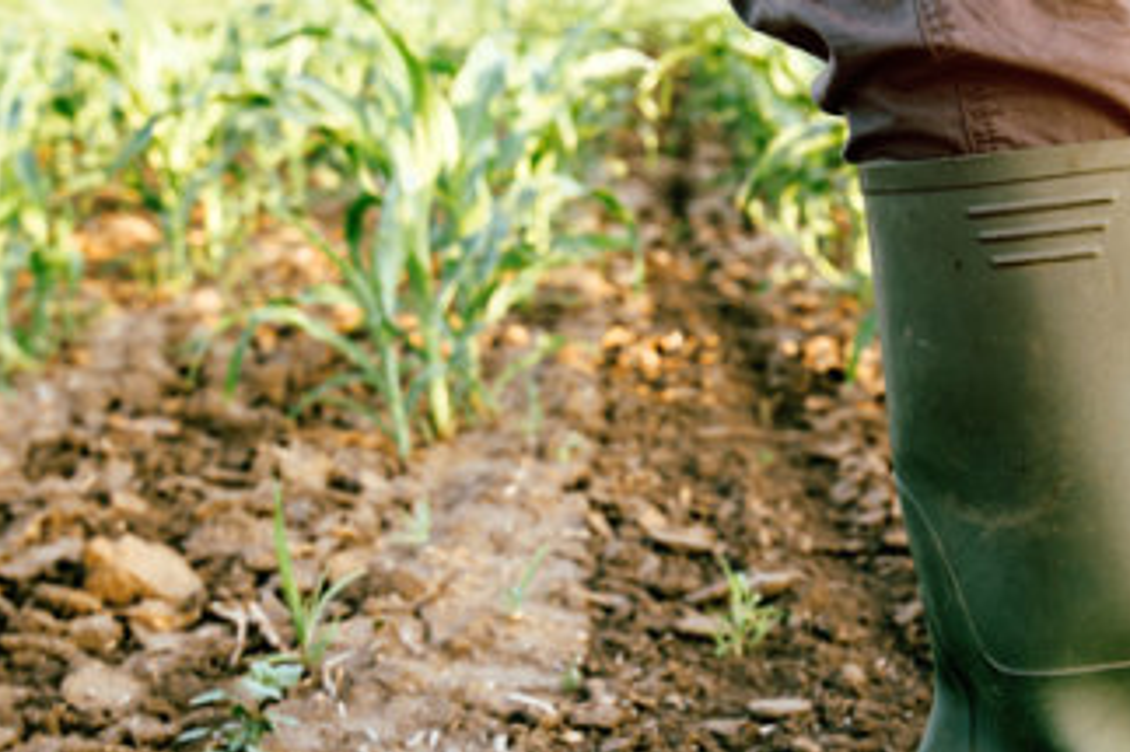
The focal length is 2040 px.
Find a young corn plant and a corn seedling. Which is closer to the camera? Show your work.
Young corn plant: at (1, 187), depth ≈ 201.9 cm
Corn seedling: at (302, 596), depth ≈ 144.6 cm
Depths: 144.6 < 201.9
Closer to the camera: corn seedling
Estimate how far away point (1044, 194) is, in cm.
79.6
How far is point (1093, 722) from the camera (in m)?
0.867
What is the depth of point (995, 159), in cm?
79.4
